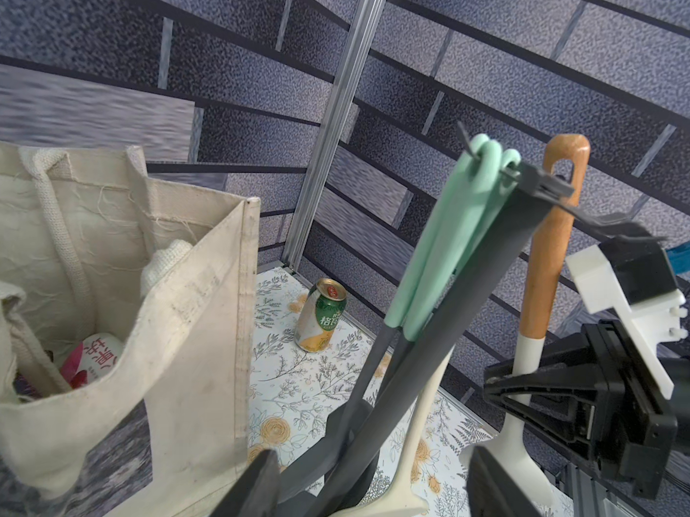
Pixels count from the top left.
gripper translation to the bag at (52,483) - left 12.1 cm / down 3.4 cm / forward 1.6 cm
